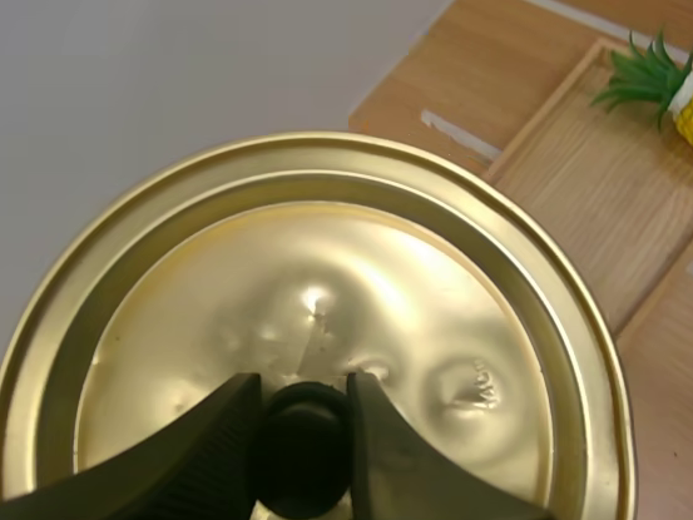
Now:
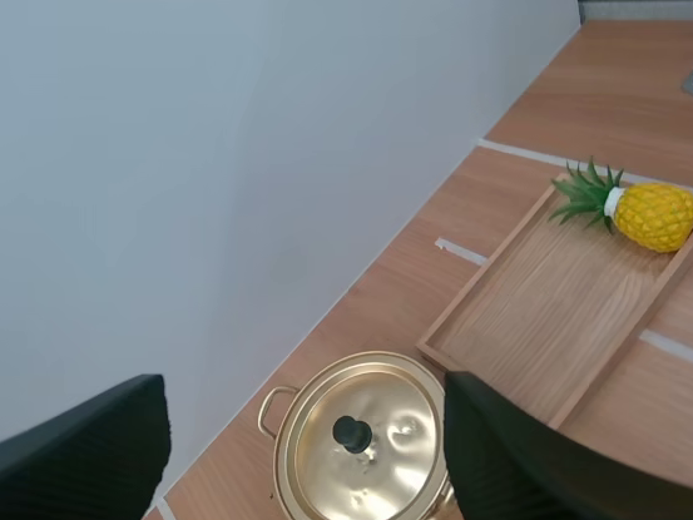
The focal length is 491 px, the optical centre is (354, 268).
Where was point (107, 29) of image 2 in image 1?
out of view
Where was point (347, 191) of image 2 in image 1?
[317, 27]
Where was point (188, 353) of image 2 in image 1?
hidden
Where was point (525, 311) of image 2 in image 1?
[549, 225]
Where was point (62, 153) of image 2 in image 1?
out of view
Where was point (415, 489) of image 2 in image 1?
hidden
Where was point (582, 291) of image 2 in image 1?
[620, 204]
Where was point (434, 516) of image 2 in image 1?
hidden
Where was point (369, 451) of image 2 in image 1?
hidden
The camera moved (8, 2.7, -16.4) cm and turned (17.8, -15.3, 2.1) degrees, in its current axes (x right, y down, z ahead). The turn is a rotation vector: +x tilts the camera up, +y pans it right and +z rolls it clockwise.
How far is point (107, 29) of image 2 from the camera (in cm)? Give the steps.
Same point in image 1: out of view, so can't triangulate
Estimated depth ≈ 35.6 cm
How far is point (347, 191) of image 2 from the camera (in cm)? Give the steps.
Same point in image 1: (317, 27)
Lens distortion: small
Corrected for the turn = (317, 27) rotated by (-17.8, 15.3, -2.1) degrees = (442, 194)
Disparity in x = 442 − 347 = 95 px
Pixels from centre = 442 − 354 = 88 px
Depth = (focal length × move right − pixels from centre × move ahead) ÷ disparity = (491 × 8 − 88 × (-16.4)) ÷ 95 = (3928 − (-1443.2)) ÷ 95 = 5371.2 ÷ 95 = 56.5 cm
